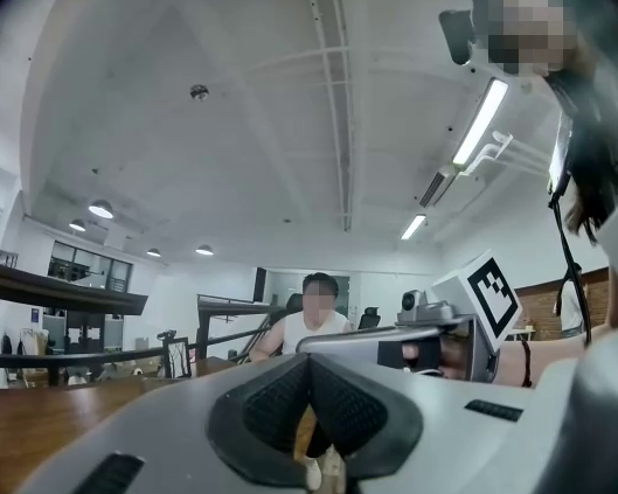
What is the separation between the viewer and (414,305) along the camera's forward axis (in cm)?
14.9

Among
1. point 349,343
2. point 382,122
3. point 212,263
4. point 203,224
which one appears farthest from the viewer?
point 212,263

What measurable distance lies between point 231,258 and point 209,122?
4.145 m

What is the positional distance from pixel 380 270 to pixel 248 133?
14.577 ft

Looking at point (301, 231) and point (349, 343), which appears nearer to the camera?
point (349, 343)

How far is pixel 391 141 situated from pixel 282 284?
5084 mm

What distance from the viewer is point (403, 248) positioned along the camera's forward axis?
15.573ft

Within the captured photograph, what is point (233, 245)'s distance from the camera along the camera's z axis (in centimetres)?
544.7

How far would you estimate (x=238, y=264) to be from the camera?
18.476 ft

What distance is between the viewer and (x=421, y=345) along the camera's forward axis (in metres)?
0.103

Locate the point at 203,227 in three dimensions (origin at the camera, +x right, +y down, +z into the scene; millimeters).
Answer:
(-3255, -673, 5037)

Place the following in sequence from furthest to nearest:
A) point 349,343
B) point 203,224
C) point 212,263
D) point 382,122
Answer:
point 212,263, point 203,224, point 382,122, point 349,343

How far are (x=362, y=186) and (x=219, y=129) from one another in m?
2.656

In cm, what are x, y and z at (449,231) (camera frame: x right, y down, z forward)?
(366.3, -48.2, 392.7)

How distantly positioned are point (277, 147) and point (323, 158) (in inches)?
29.96

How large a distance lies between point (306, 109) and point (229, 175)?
200.3 centimetres

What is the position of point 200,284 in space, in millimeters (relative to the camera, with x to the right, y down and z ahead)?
(-3796, 1235, 5480)

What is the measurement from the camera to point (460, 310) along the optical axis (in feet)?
0.349

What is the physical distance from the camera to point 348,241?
16.836 feet

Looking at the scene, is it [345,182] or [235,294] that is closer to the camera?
[345,182]

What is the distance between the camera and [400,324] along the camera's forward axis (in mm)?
156

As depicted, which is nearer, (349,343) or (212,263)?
(349,343)

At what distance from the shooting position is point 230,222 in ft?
15.925
